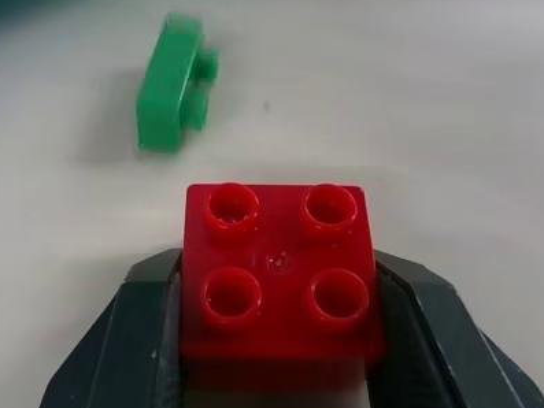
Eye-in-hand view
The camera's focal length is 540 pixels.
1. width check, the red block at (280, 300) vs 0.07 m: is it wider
no
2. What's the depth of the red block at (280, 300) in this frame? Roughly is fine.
0.09 m
